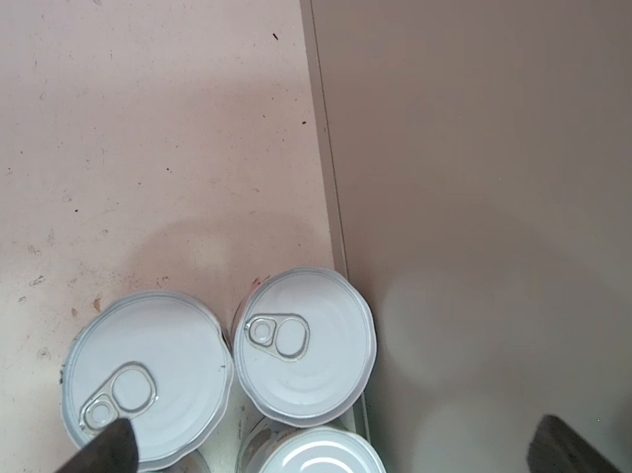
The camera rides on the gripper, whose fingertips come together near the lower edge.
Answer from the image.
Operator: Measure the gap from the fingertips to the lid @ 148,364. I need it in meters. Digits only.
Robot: 0.130
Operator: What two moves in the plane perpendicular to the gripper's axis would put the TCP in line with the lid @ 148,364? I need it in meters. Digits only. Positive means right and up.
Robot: (-0.085, -0.058)
